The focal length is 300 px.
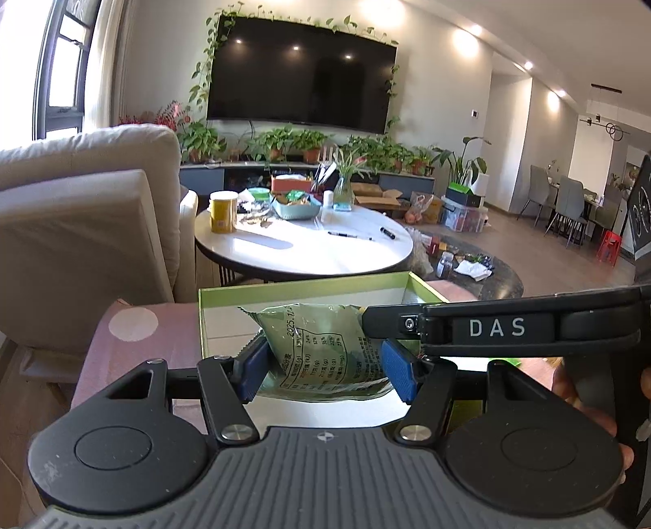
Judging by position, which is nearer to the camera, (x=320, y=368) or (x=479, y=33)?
(x=320, y=368)

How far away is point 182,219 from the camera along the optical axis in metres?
0.74

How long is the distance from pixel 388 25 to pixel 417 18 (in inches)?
15.13

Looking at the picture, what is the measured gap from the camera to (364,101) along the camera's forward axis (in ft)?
7.93

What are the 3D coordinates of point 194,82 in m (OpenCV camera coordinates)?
(-1.011, -1.471, 1.863)

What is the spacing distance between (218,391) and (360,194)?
2445 mm

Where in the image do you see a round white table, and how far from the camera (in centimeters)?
(301,243), 89.5 centimeters

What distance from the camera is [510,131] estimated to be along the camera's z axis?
341.2cm

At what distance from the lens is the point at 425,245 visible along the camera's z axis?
1.16 meters

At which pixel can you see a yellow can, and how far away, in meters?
(222, 211), 0.868 meters

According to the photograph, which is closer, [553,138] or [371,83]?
[371,83]

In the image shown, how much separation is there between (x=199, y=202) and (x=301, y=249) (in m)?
1.53

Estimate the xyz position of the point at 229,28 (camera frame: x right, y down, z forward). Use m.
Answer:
(-0.749, -1.901, 1.714)

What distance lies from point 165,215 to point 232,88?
6.719 ft

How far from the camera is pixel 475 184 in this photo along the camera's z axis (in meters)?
2.76

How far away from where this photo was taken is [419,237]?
1.15 m

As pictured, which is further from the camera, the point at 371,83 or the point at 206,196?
the point at 371,83

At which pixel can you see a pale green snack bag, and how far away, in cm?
[321, 350], 13.6 cm

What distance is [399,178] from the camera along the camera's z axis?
2.65m

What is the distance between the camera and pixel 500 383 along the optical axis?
0.08 meters

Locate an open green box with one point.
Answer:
(310, 285)
